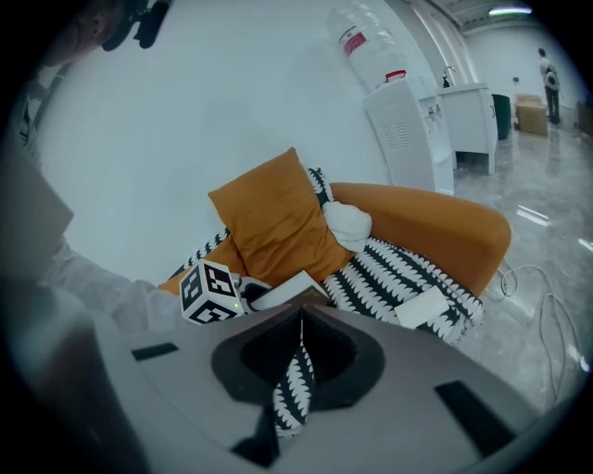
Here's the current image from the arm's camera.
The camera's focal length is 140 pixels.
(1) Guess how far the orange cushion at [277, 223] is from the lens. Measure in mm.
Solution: 449
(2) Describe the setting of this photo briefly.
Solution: indoor room with white walls and a shiny grey floor
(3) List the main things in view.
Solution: sofa, cushion, patterned cover, white cloth, water dispenser, marker cube, gripper, cardboard box, person
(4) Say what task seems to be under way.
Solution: handling items on a sofa with a gripper
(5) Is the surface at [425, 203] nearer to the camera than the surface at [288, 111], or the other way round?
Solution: surface at [425, 203]
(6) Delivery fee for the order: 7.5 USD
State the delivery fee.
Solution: 7.5 USD
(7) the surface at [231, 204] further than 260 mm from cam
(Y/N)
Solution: Y.
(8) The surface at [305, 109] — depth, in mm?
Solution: 512
